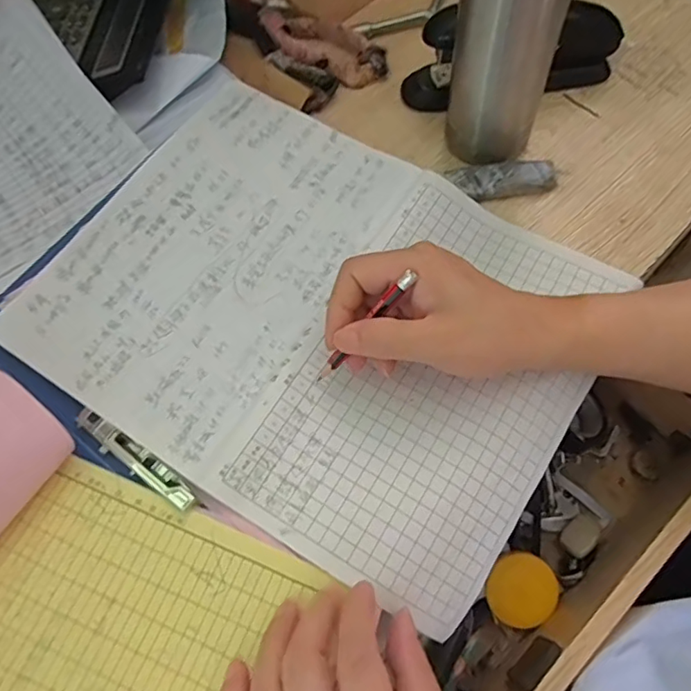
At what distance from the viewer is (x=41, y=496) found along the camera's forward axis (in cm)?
32.0

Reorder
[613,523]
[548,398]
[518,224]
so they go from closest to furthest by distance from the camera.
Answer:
[548,398] → [518,224] → [613,523]

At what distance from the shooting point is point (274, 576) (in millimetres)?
295

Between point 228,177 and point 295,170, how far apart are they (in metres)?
0.05

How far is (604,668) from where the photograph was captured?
1.052ft

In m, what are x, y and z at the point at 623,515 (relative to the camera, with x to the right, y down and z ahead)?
(0.226, 0.138, 0.430)

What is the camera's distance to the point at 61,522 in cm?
31.1

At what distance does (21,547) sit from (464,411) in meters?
0.26

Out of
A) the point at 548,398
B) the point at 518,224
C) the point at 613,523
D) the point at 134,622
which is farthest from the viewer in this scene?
the point at 613,523

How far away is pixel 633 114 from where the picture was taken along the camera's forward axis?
42.0 centimetres

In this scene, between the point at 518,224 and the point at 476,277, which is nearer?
the point at 476,277

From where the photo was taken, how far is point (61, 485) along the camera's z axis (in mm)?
322

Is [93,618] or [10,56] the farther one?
[10,56]

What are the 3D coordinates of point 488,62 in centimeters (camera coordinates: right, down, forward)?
(9.1, -17.9, 34.0)

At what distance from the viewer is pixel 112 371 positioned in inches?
13.53

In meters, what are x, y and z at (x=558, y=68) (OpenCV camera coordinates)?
(0.171, -0.223, 0.430)

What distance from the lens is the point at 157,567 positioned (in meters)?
0.30

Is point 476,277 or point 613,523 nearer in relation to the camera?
point 476,277

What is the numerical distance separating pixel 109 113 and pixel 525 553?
17.85 inches

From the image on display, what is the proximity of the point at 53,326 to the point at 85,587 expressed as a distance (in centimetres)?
16.3

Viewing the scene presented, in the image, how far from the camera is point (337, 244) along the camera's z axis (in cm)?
37.0

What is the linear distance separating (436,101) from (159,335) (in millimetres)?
278

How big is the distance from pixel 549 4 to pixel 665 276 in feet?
3.79
